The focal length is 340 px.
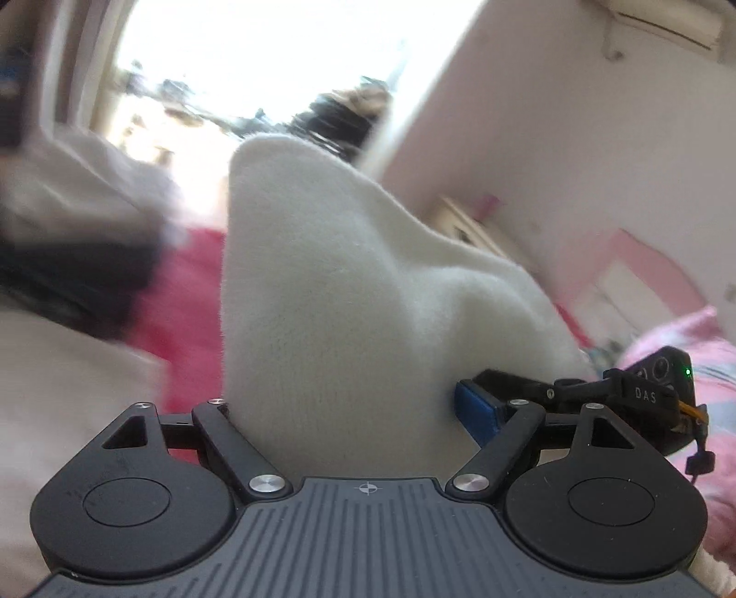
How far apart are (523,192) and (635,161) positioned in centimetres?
71.6

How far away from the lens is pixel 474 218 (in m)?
1.683

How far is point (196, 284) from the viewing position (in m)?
0.528

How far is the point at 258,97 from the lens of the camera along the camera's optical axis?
2444 millimetres

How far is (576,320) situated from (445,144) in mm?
1113

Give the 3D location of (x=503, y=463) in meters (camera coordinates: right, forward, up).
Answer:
(0.030, 0.068, -0.036)

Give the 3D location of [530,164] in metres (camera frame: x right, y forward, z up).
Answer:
(0.939, 1.748, 0.818)

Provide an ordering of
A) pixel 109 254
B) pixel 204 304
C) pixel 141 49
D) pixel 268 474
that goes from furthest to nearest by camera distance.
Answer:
pixel 141 49 → pixel 204 304 → pixel 109 254 → pixel 268 474

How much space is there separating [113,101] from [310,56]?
170.8cm

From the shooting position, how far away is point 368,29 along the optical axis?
7.191ft

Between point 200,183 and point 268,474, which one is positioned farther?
point 200,183

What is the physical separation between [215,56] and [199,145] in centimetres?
87.3

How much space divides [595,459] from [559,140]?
2.077 m

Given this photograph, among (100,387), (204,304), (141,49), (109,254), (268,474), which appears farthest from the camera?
(141,49)

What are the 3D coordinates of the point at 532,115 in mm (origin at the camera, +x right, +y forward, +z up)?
(949, 1632, 1102)

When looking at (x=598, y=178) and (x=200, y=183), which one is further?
(x=200, y=183)

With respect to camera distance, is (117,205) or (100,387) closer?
(100,387)

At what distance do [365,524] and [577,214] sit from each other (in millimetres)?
1899

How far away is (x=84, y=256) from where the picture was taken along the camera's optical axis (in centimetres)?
27.5

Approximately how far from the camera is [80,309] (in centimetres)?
26.5

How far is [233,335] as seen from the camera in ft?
0.330

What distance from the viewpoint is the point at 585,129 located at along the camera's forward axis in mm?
1452

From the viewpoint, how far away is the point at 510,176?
1851mm
